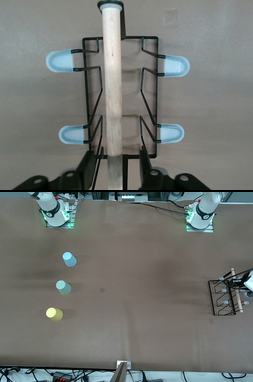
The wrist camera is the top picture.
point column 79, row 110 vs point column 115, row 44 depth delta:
18.8 cm.
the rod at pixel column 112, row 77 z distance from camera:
13.2 cm.
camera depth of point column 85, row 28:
29.1 cm.
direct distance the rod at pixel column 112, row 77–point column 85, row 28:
19.8 cm.
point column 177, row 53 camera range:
29.6 cm.
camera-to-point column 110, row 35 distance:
12.6 cm.
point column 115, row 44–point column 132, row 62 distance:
17.4 cm.
